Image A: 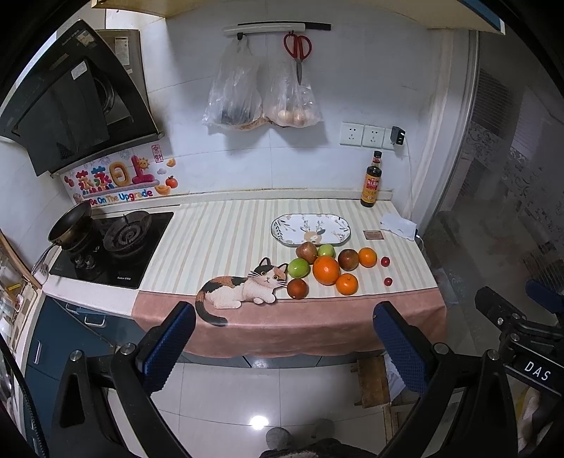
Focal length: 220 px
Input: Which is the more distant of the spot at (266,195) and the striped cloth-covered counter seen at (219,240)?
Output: spot at (266,195)
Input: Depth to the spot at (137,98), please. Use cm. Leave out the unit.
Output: 45.4
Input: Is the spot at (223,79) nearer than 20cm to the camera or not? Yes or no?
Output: No.
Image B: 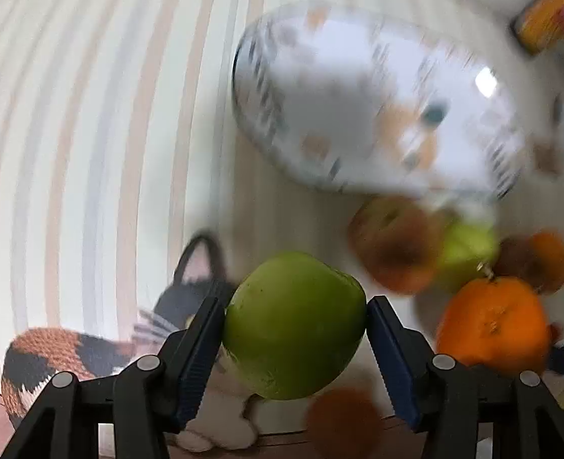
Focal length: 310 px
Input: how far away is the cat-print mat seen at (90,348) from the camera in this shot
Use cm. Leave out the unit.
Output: 18.0
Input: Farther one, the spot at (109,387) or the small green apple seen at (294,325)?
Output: small green apple seen at (294,325)
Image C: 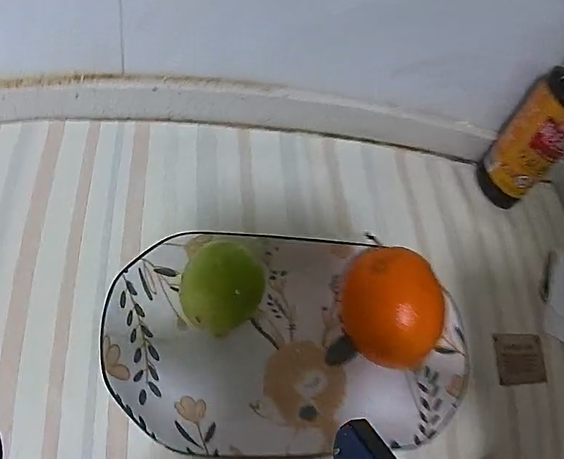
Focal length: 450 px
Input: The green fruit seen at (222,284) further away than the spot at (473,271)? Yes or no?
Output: No.
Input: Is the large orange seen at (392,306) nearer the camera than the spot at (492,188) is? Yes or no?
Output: Yes.
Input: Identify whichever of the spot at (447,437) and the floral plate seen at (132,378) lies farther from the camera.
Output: spot at (447,437)
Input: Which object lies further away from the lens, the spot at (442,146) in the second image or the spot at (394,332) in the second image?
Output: spot at (442,146) in the second image
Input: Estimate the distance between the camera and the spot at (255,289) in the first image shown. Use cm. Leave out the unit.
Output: 59.2
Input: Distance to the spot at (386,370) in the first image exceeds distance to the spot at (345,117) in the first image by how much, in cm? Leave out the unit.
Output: 20.2
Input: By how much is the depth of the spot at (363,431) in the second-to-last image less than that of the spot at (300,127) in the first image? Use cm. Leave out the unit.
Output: 39.9
